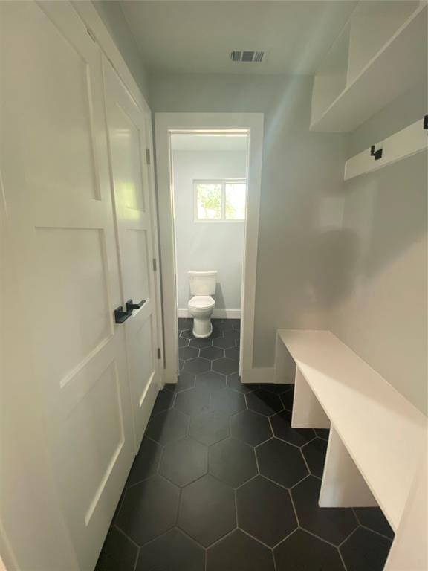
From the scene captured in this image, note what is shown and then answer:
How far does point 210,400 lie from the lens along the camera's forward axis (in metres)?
1.92

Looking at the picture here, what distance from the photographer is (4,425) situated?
52 centimetres

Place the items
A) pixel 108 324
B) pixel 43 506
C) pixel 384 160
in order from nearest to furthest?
pixel 43 506 → pixel 108 324 → pixel 384 160

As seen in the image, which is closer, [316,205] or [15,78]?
[15,78]

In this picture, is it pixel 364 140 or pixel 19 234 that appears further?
pixel 364 140

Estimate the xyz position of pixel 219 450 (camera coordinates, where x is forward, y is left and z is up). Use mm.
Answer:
(1489, -36, -1065)

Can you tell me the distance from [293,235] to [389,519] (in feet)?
5.16

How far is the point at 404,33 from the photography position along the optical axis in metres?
0.80

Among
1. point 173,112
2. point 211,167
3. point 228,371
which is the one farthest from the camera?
point 211,167

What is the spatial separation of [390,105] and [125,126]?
142 centimetres

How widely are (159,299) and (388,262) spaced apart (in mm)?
1537

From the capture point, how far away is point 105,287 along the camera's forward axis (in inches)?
40.3

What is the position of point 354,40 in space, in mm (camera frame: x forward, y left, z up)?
(1131, -689, 1197)

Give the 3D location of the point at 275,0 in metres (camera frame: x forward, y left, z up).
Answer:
(1.07, -0.28, 1.32)

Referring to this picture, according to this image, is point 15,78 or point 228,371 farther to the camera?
point 228,371

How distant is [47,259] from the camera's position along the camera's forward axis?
682 mm

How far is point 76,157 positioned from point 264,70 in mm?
1476

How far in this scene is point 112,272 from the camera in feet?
3.53

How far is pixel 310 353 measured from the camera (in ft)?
5.31

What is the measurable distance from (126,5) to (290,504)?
261 cm

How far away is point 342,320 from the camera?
1.74m

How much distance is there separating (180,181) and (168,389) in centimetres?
261

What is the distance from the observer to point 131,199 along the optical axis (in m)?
1.33
